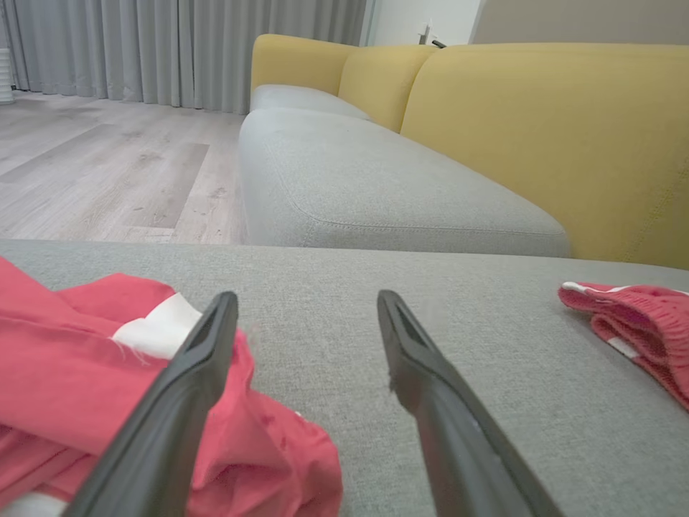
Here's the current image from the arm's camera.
I'm trying to figure out if the spot at (265,497) or the spot at (608,406) is closer to the camera. Which? Answer in a sentence.
Of the spot at (608,406) and the spot at (265,497), the one nearer the lens is the spot at (265,497).
How far away does the spot at (313,30) sit from the point where this was shot? In feet, please. Answer in a sentence.
The estimated depth of the spot at (313,30) from the camera is 10.3 ft.
What distance separates the spot at (265,497) from the spot at (313,30)? In feet, please. Answer in a sentence.
A straight line from the spot at (265,497) to the spot at (313,30) would be 12.1 ft long.
Say the depth of the spot at (518,24). In feet, please. Answer in a sentence.
Seen from the camera, the spot at (518,24) lies at a depth of 4.6 ft.
